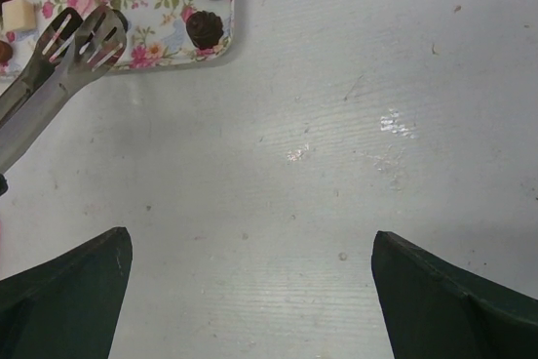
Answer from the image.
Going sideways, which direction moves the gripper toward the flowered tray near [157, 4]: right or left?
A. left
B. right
A
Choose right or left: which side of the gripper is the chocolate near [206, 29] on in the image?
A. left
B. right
A
